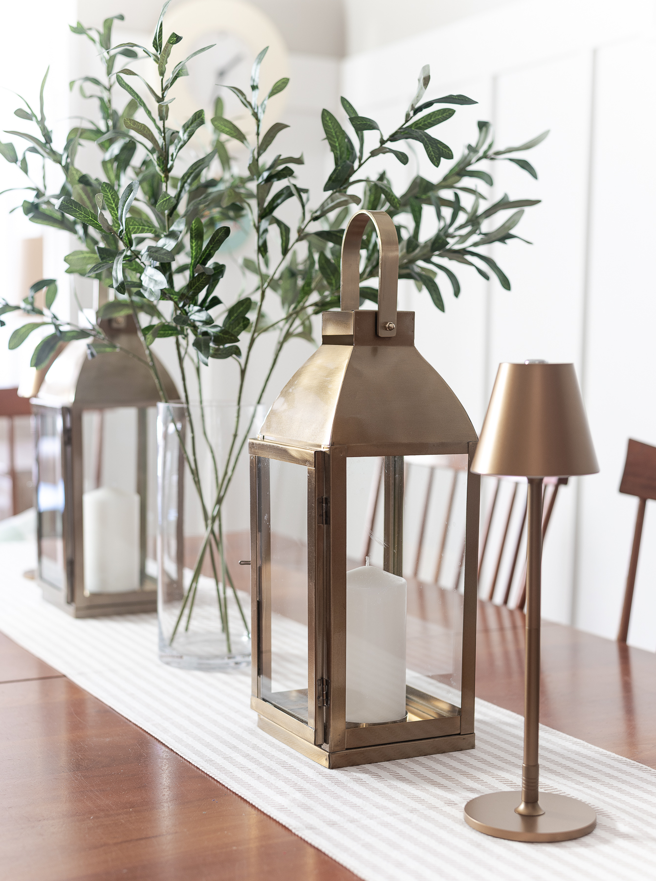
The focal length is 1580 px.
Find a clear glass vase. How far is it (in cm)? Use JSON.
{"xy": [205, 535], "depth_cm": 177.6}
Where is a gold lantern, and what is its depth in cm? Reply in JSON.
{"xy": [315, 519], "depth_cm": 137.8}
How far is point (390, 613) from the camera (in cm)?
140.6
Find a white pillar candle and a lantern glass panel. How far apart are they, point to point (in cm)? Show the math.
White pillar candle: at (375, 646), depth: about 140.2 cm
Lantern glass panel: at (415, 606), depth: about 145.6 cm
Difference across the image: about 4.9 cm
Depth difference = 145.6 - 140.2 = 5.4 cm
Distance = sqrt(difference across the image^2 + depth difference^2) = sqrt(4.9^2 + 5.4^2) = 7.3 cm
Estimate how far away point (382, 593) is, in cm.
140.3
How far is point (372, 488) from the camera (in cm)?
140.7
